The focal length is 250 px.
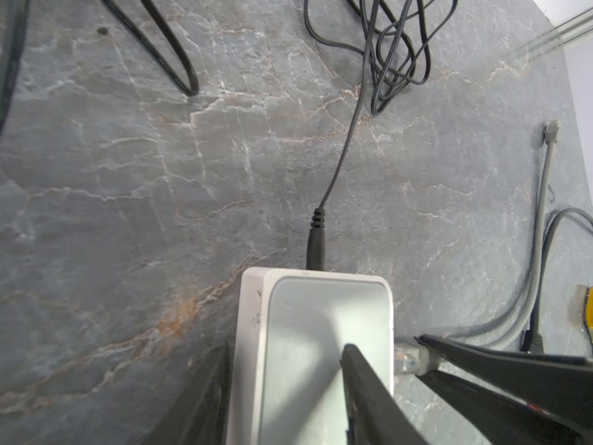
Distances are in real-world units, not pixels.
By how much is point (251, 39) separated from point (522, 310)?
1.059 feet

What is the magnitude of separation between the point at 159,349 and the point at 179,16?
12.6 centimetres

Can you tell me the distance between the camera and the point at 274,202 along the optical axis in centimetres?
11.9

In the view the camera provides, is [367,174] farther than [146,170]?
Yes

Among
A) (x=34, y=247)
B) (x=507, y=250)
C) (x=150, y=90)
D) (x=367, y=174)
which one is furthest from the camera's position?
(x=507, y=250)

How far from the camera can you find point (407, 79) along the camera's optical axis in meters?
0.187

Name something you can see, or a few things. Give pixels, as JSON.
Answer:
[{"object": "dark power lead", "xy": [315, 246]}]

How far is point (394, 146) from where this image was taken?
0.176 meters

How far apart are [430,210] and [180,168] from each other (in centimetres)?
17.2

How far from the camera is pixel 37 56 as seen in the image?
75 millimetres

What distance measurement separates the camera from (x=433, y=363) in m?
0.139

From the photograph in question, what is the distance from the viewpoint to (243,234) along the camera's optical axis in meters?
0.109

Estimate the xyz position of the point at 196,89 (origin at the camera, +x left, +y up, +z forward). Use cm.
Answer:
(4.2, 5.2, 10.2)

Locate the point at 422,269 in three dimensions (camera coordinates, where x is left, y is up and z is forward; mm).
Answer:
(-85, -30, 178)

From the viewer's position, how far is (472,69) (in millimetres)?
262

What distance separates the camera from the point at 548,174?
13.70 inches

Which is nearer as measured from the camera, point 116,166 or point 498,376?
point 116,166

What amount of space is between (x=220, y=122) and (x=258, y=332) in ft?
0.270
